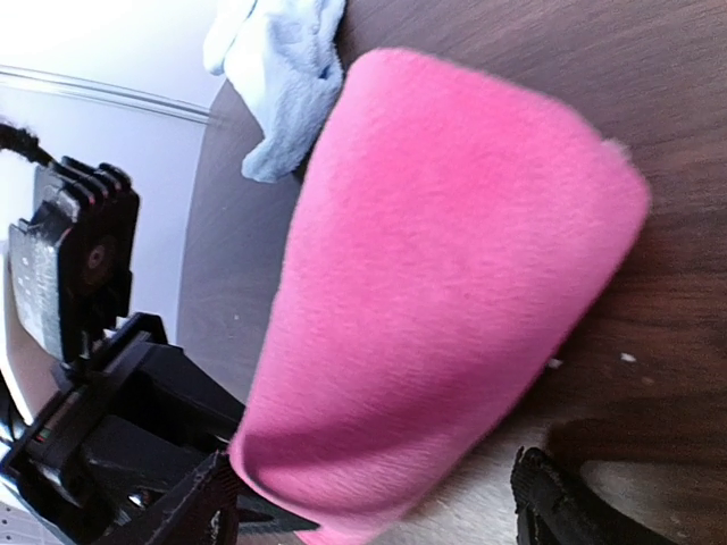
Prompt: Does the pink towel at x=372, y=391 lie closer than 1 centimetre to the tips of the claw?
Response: No

